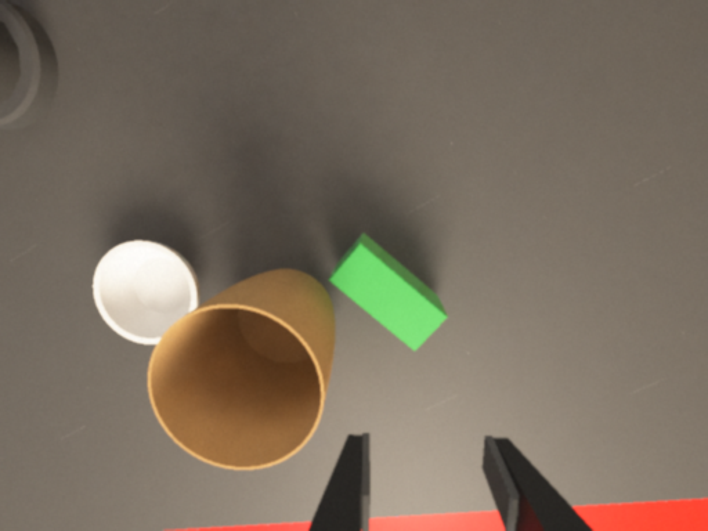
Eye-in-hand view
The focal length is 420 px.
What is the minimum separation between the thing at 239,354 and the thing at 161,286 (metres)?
0.021 meters
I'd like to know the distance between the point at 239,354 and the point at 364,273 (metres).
0.121 meters
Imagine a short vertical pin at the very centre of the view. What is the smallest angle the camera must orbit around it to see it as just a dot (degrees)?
12°
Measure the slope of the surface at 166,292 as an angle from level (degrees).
0°
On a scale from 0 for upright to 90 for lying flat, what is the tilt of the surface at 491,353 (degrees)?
90°
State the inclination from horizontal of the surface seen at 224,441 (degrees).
89°
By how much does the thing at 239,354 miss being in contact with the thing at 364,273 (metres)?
0.014 meters
